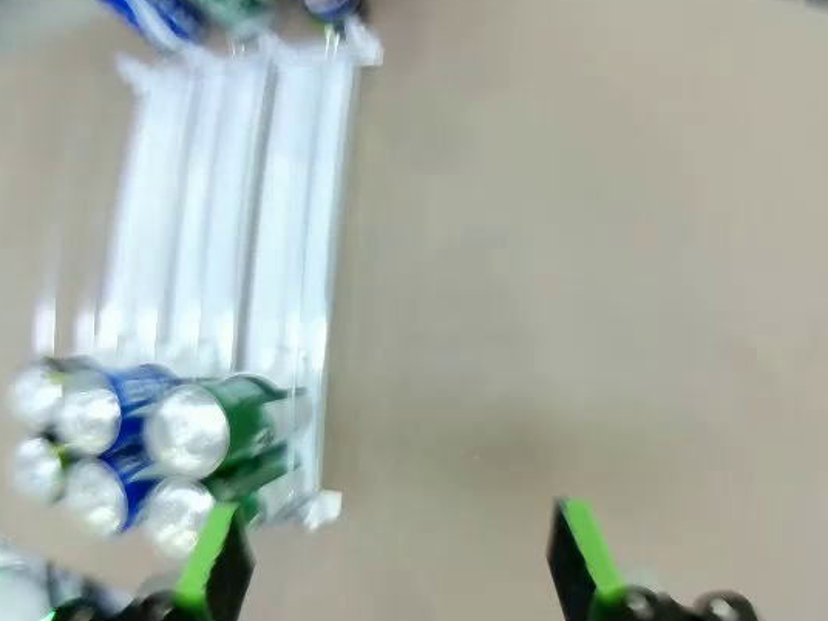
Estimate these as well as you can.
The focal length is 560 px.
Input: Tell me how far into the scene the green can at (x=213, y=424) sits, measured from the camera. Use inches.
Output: That's 11.3 inches.
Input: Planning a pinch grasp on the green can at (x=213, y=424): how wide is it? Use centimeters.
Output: About 4.8 centimeters across.
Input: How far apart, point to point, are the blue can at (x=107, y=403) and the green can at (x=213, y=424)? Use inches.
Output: It comes to 3.1 inches.
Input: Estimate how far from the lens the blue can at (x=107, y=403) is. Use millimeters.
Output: About 301 millimeters from the camera.
